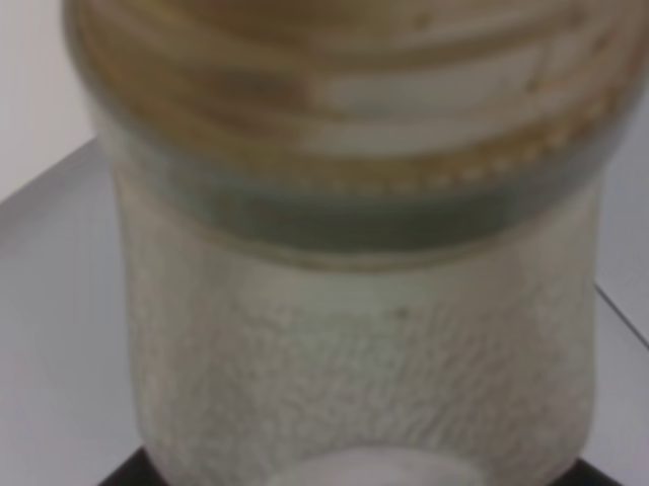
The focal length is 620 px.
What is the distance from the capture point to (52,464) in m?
0.363

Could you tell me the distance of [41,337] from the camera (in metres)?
0.373

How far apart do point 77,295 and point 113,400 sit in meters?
0.071

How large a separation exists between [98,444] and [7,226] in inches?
5.70

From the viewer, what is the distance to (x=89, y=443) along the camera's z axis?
1.201 feet

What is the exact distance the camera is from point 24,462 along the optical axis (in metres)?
0.365

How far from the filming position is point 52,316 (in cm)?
36.0

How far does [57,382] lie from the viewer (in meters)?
0.380

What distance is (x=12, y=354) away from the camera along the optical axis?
0.379 m

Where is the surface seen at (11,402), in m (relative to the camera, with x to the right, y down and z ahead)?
(-0.191, 0.096, 0.378)

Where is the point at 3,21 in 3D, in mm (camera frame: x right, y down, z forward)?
(-107, -74, 206)

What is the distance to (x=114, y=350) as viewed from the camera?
38.5 centimetres

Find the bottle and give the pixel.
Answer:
[355,304]
